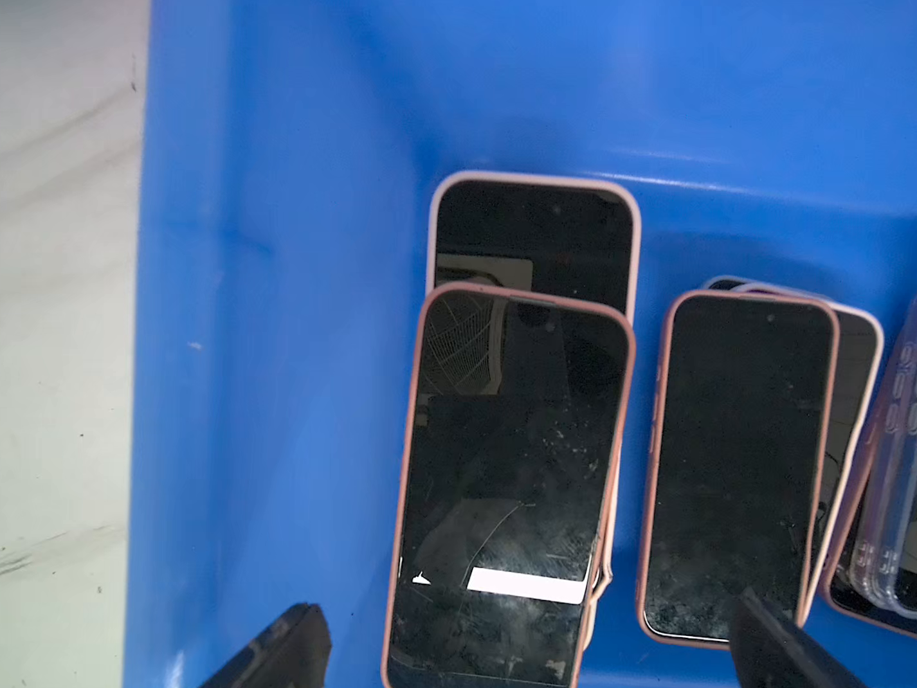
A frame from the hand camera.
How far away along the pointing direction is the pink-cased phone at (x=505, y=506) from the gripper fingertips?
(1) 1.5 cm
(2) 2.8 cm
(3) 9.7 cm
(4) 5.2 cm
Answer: (4)
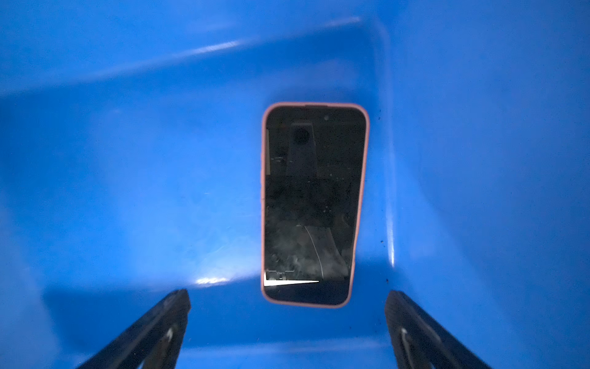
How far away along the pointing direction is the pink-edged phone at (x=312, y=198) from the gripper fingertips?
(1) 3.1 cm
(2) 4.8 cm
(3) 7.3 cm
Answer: (3)
